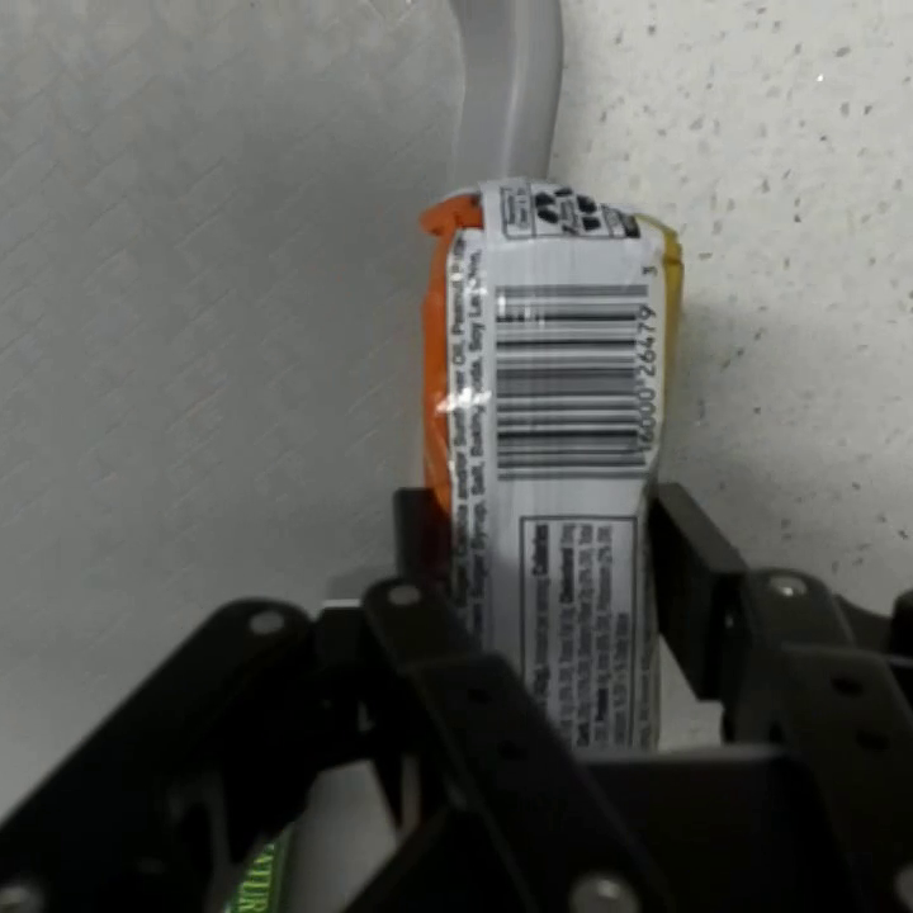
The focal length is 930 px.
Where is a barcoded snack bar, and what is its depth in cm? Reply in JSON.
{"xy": [553, 287], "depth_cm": 15.2}
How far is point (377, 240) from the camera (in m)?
0.23
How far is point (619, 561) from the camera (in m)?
0.16
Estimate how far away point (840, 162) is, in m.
0.23
